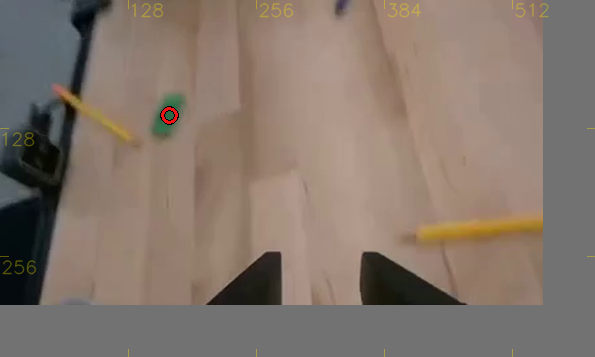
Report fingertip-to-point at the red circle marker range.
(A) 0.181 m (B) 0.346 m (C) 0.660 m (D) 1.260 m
(B)
